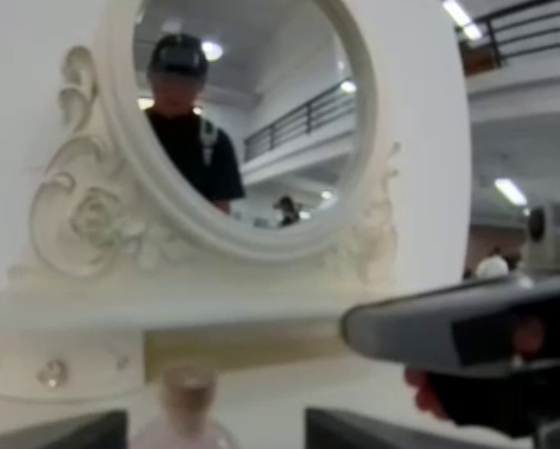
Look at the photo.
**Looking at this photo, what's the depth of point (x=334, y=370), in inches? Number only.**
13.5

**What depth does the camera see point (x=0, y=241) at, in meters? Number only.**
0.217

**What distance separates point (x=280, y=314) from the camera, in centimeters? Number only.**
29.5

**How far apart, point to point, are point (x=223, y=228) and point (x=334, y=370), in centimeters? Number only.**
25.5

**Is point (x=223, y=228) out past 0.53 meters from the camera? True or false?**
False.

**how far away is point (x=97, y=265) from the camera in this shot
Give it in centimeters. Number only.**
27.3

